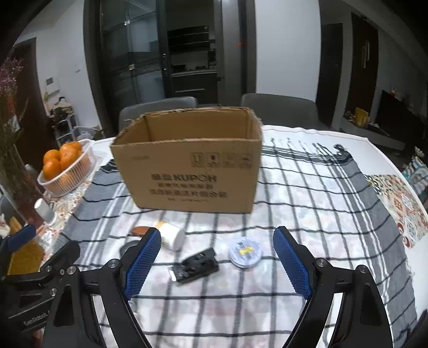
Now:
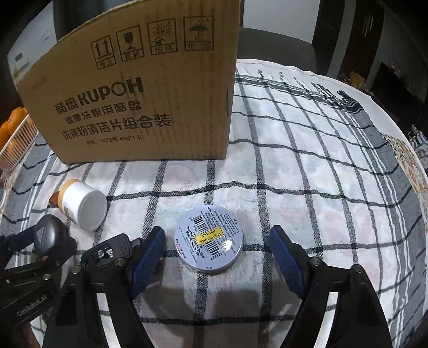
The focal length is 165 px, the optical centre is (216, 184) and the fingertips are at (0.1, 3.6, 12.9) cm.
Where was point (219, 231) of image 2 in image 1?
[251, 248]
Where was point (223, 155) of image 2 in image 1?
[251, 211]
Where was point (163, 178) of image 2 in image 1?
[217, 223]
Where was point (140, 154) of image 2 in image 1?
[203, 209]
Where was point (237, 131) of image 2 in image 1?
[258, 195]
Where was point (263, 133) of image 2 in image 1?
[273, 196]
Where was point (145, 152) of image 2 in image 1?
[207, 208]
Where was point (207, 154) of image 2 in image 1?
[242, 210]
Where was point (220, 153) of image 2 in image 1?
[249, 210]
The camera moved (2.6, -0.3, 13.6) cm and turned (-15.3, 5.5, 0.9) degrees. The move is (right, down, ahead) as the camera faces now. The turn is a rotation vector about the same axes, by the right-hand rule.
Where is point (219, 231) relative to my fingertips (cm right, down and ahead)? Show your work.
In image 1: (251, 248)
Lens distortion: too large to triangulate
Estimated depth ≈ 11.1 cm
Right of the camera = (x - centre x) × depth / focal length = (219 - 216) × 11.1 / 165 = 0.2 cm
Down from the camera = (y - centre y) × depth / focal length = (231 - 184) × 11.1 / 165 = 3.2 cm
Offset = (right, down, depth) - fingertips = (0.2, 3.2, 11.1) - (0.1, 3.6, 12.9) = (0.1, -0.4, -1.8) cm
Between the fingers? yes
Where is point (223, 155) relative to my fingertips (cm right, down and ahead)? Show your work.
In image 1: (251, 211)
Lens distortion: too large to triangulate
Estimated depth ≈ 16.0 cm
Right of the camera = (x - centre x) × depth / focal length = (223 - 216) × 16.0 / 165 = 0.7 cm
Down from the camera = (y - centre y) × depth / focal length = (155 - 184) × 16.0 / 165 = -2.8 cm
Offset = (right, down, depth) - fingertips = (0.7, -2.8, 16.0) - (0.1, 3.6, 12.9) = (0.6, -6.4, 3.1) cm
Between the fingers? no
